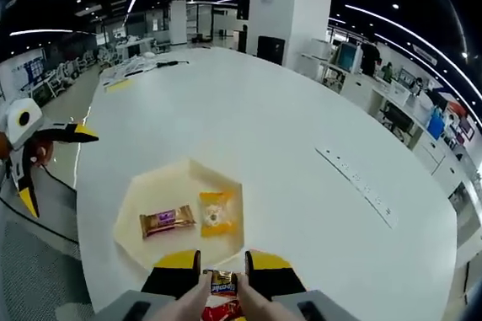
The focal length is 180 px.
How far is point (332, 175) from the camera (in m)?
0.36
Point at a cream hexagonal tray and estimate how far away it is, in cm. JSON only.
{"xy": [172, 186], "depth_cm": 31.8}
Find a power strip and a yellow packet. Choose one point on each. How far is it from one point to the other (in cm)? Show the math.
Power strip: pixel (329, 154), depth ≈ 40.8 cm
Yellow packet: pixel (216, 220), depth ≈ 25.8 cm
Offset in the image plane ≈ 31.1 cm
Depth offset = 40.8 - 25.8 = 15.0 cm
Straight-line distance = sqrt(offset in the image plane^2 + depth offset^2) = sqrt(31.1^2 + 15.0^2) = 34.5 cm
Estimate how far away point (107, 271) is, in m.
0.20
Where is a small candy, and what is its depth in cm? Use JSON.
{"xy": [157, 222], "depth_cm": 25.0}
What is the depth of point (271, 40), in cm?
200.5
